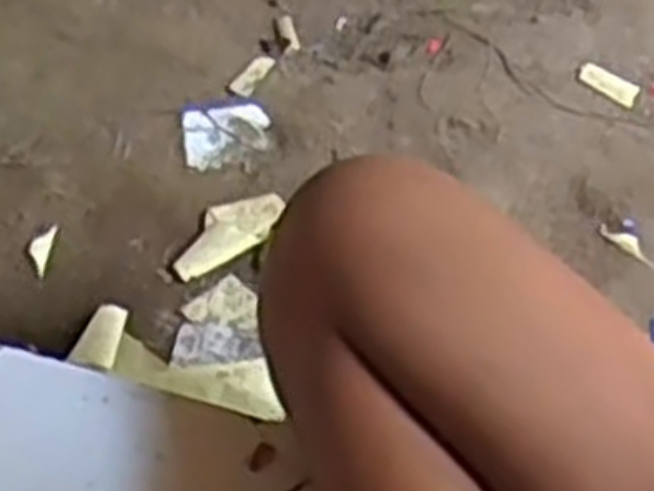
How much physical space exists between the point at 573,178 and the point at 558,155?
0.078ft

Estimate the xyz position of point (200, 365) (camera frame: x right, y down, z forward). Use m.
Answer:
(-0.076, 0.072, 0.757)

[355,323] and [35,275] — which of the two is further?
[35,275]

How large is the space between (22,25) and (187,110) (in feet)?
0.554

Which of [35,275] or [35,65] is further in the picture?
[35,65]

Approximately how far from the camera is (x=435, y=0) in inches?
39.44

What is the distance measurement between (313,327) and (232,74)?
0.447 metres

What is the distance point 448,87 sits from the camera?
2.972ft

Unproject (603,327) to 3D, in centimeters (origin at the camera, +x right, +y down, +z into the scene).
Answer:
(11.3, 3.3, 50.4)

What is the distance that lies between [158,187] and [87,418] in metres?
0.268

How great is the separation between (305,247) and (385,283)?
0.052 m

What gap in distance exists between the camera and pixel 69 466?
599 millimetres

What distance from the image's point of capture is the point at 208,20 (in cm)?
100.5

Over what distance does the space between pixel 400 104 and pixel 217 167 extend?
5.61 inches

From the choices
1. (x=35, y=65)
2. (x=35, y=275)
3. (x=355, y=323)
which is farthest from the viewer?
(x=35, y=65)

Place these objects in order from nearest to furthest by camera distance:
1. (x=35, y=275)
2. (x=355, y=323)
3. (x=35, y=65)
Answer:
1. (x=355, y=323)
2. (x=35, y=275)
3. (x=35, y=65)

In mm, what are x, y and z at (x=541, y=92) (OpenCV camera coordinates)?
(157, -112, 901)

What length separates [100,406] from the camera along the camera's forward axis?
61.9cm

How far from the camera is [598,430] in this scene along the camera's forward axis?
0.478 metres

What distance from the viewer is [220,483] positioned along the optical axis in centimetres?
59.5

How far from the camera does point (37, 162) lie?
0.866 meters

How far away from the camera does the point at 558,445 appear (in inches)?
18.93
